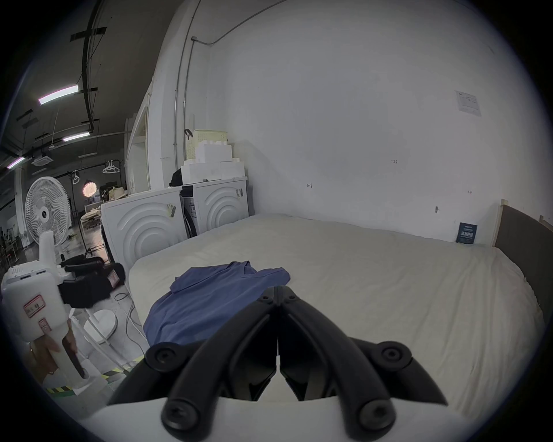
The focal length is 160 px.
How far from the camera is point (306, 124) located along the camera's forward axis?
3.733 ft

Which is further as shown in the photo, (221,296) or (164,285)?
(164,285)

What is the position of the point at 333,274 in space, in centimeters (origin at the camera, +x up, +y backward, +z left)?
(-19.3, -55.5, -20.8)

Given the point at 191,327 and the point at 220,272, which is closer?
the point at 191,327

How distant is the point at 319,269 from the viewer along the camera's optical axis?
0.59 m

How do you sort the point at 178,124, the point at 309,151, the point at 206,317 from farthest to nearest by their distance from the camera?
the point at 178,124, the point at 309,151, the point at 206,317

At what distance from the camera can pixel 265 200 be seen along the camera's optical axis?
5.232 feet

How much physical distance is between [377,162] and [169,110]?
2244mm

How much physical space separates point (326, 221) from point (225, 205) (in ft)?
2.78

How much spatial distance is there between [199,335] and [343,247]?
700 mm

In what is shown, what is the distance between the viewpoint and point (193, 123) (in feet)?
5.59

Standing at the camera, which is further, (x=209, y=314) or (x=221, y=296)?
(x=221, y=296)

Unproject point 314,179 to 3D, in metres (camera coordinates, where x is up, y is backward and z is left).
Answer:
(0.333, -1.237, -0.300)

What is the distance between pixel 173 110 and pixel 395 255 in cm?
250.0

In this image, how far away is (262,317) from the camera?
74 mm

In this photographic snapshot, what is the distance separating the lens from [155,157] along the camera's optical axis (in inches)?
64.41

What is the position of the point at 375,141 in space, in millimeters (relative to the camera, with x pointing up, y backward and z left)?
(539, -886, -670)

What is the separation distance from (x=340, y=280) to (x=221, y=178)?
1.20 meters

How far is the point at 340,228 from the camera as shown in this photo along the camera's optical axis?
1001mm

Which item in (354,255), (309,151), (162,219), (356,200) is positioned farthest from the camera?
(309,151)

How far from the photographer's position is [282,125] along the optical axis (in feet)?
4.12

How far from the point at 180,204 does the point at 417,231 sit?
1652 mm

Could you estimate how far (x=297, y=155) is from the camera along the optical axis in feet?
4.13
